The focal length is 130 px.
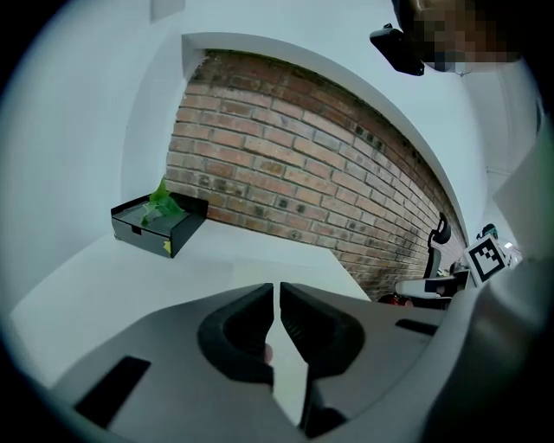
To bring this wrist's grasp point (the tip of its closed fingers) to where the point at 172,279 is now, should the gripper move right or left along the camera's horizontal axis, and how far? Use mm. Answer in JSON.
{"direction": "left", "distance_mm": 227}

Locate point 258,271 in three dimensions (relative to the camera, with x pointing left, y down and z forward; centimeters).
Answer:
(4.6, 14.5, 35.4)

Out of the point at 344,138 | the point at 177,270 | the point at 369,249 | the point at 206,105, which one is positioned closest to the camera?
the point at 177,270

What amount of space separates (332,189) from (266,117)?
40.1 cm

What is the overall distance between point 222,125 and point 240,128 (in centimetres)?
6.9

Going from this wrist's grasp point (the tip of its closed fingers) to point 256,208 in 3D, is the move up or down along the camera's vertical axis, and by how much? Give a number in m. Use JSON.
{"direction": "up", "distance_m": 0.100}

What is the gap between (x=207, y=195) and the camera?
49.2 cm

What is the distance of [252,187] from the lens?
0.502 metres

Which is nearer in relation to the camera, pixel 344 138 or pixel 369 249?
pixel 344 138

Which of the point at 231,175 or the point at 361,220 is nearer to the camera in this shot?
the point at 231,175

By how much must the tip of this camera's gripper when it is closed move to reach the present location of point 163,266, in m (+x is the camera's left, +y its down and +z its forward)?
(0.266, 0.055, 0.128)

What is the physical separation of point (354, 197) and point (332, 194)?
12.4cm

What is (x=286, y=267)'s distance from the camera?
409 mm

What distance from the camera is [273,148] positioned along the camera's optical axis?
460 millimetres

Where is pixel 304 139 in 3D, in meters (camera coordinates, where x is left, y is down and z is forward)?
(-0.116, -0.317, 0.458)

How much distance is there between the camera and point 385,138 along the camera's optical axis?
1.553ft

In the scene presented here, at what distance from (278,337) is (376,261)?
0.885 meters

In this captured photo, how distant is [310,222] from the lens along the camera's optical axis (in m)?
0.579

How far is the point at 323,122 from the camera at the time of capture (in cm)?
43.9

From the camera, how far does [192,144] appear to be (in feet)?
1.374

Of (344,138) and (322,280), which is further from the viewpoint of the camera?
(344,138)

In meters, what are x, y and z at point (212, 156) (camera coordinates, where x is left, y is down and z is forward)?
(0.239, -0.246, 0.444)

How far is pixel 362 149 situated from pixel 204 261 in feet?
2.453

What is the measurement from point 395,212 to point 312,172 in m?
0.599

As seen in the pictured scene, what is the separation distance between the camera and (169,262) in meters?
0.256

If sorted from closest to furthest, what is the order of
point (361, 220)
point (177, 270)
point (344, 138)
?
1. point (177, 270)
2. point (344, 138)
3. point (361, 220)

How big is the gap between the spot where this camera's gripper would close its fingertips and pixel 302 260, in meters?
0.395
